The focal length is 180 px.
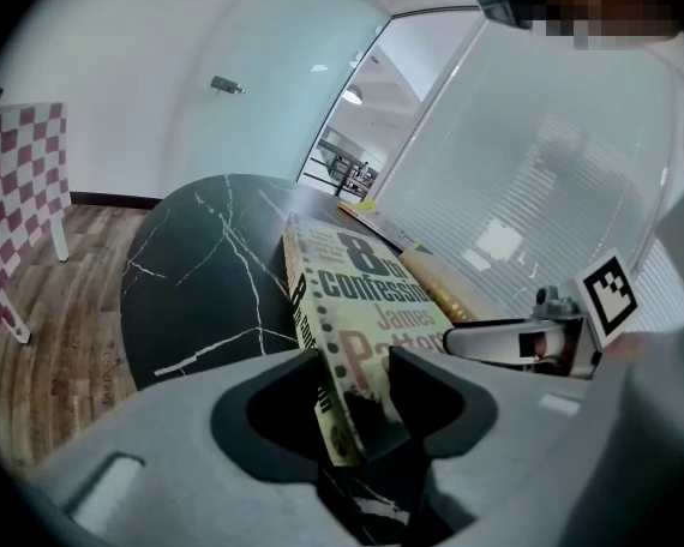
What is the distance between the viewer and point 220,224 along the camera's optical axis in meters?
0.197

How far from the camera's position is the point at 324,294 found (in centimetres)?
13.8

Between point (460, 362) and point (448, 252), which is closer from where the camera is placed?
point (460, 362)

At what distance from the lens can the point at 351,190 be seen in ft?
7.041

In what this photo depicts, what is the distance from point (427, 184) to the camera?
694 millimetres

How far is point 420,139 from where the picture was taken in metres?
0.687

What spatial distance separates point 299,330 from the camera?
134mm

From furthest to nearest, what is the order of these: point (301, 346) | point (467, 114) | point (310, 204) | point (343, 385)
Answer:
point (467, 114)
point (310, 204)
point (301, 346)
point (343, 385)

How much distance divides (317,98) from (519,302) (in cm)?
179.7

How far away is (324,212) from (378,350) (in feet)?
1.214

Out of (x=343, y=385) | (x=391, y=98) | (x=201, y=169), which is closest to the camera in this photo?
(x=343, y=385)

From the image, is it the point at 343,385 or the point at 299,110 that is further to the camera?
the point at 299,110

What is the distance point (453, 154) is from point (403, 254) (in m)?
0.645

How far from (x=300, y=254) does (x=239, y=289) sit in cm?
6.1

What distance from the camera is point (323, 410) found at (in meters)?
0.092

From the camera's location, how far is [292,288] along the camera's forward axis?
0.162 metres

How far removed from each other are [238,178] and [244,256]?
0.937 ft

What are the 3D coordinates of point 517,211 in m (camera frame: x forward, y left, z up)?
(0.460, -0.628, 0.218)

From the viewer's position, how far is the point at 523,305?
465mm

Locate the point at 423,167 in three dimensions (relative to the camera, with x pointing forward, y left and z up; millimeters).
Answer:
(699, -364, 485)

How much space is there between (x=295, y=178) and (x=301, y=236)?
5.197 ft

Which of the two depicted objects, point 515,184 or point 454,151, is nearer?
point 515,184

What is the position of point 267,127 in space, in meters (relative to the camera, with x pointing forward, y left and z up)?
(1.062, 0.571, 1.058)
